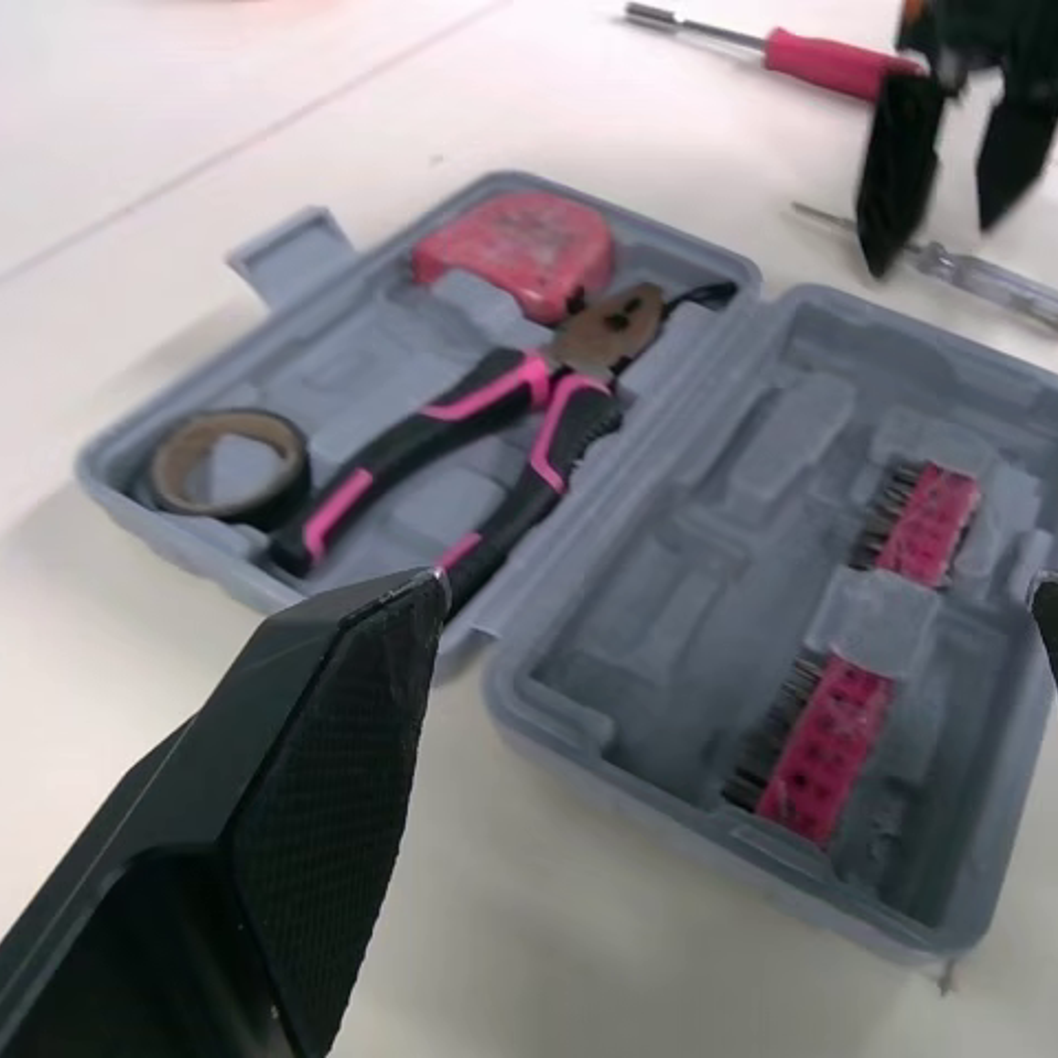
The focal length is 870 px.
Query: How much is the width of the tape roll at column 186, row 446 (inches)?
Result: ~1.7 in.
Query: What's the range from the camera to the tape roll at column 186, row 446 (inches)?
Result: ~9.4 in.
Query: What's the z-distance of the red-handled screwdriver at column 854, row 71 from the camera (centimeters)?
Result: ~45.0 cm.
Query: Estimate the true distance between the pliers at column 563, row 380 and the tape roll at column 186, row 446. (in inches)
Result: ~4.3 in.
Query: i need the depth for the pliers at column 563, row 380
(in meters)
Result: ~0.264 m.
